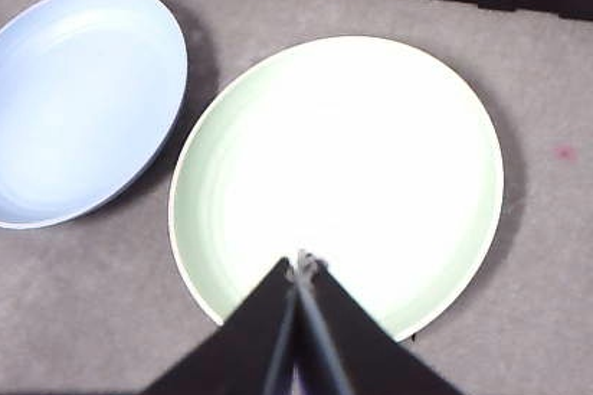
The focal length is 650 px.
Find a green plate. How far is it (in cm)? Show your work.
Pixel: (349, 152)
Endpoints: (176, 168), (500, 199)
Size in the image = sqrt((500 - 176)**2 + (199 - 168)**2) = 325 px
True size ~ 19.9 cm
Distance = focal length * true size / size in the image = 650 * 19.9 / 325 = 39.8 cm
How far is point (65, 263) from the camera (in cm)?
43.6
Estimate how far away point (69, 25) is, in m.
0.52
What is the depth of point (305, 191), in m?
0.41
